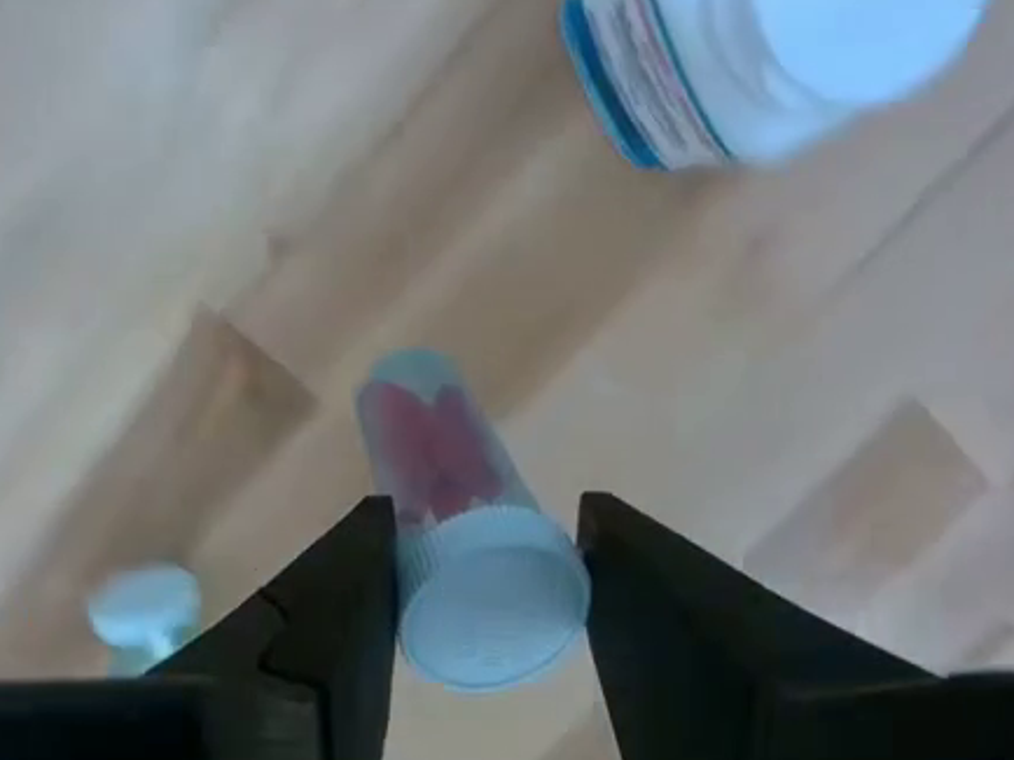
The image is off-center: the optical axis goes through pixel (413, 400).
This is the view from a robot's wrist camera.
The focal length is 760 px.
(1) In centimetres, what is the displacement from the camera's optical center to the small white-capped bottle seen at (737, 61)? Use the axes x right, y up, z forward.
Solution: (5.3, 5.5, 12.2)
